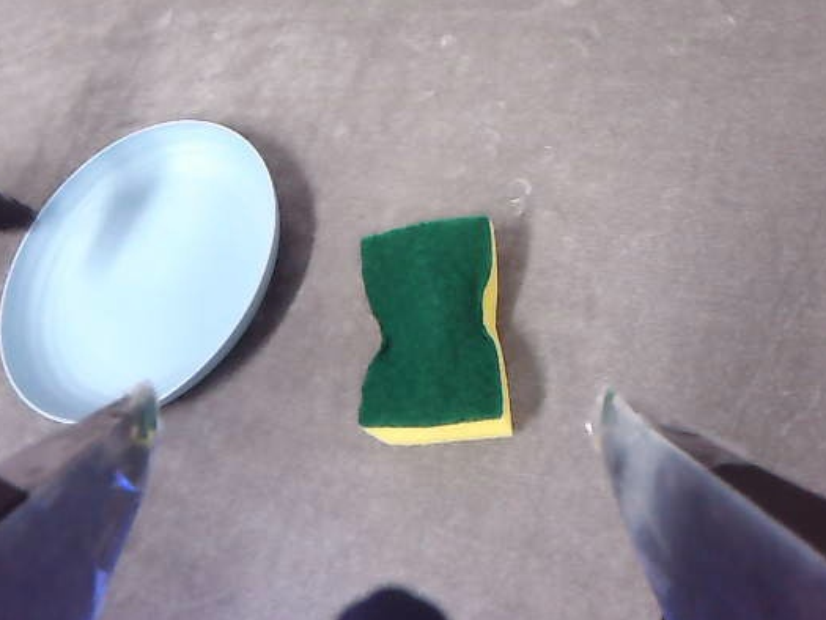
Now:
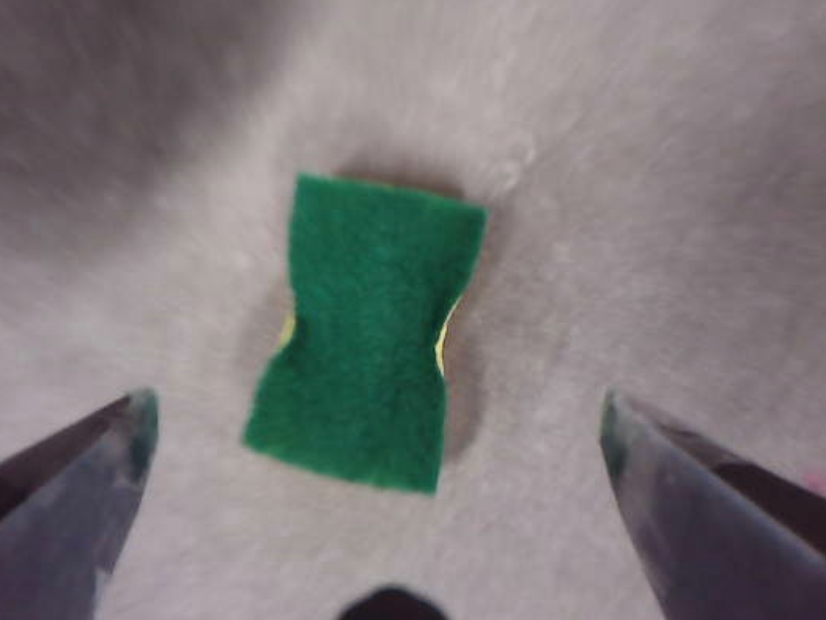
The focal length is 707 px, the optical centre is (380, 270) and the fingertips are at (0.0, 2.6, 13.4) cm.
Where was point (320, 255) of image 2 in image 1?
[383, 281]
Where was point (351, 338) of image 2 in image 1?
[416, 325]
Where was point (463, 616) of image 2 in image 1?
[577, 538]
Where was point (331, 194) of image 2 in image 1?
[381, 240]
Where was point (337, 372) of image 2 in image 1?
[412, 350]
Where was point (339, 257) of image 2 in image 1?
[395, 277]
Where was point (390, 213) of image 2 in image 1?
[422, 237]
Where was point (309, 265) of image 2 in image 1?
[378, 291]
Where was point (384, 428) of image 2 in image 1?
[451, 377]
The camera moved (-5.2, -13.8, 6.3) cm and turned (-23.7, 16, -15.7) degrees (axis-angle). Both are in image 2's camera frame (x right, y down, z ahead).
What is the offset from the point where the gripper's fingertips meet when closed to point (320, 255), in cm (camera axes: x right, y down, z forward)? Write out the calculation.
In image 1: (383, 281)
Lens distortion: small
With the camera's turn undone = (383, 281) rotated by (23.7, -16, 15.7) degrees = (212, -61)
Shift in y = -61 - 255 = -316 px
Pixels from centre = -61 - 270 = -331 px
Depth = (focal length · move down - pixels from centre · move ahead) / shift = (707 · (-13.8) - (-331) · 6.3) / (-316) = (-9756.6 - (-2085.3)) / (-316) = -7671.3 / (-316) = 24.3 cm
Right of the camera = (x - centre x) · depth / focal length = (320 - 380) · 24.3 / 707 = -2.1 cm
Down from the camera = (y - centre y) · depth / focal length = (255 - 270) · 24.3 / 707 = -0.5 cm
Offset = (right, down, depth) - fingertips = (-2.1, -0.5, 24.3) - (0.0, 2.6, 13.4) = (-2.1, -3.1, 10.9) cm
Between the fingers? no
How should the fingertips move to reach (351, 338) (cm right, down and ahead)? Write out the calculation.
In image 1: (416, 325)
Lens distortion: small
With the camera's turn undone = (416, 325) rotated by (23.7, -16, 15.7) degrees = (237, 2)
Shift in y = 2 - 338 = -336 px
Pixels from centre = 2 - 270 = -268 px
Depth = (focal length · move down - pixels from centre · move ahead) / shift = (707 · (-13.8) - (-268) · 6.3) / (-336) = (-9756.6 - (-1688.4)) / (-336) = -8068.2 / (-336) = 24.0 cm
Right of the camera = (x - centre x) · depth / focal length = (351 - 380) · 24.0 / 707 = -1.0 cm
Down from the camera = (y - centre y) · depth / focal length = (338 - 270) · 24.0 / 707 = 2.3 cm
Offset = (right, down, depth) - fingertips = (-1.0, 2.3, 24.0) - (0.0, 2.6, 13.4) = (-1.0, -0.3, 10.6) cm
Between the fingers? no
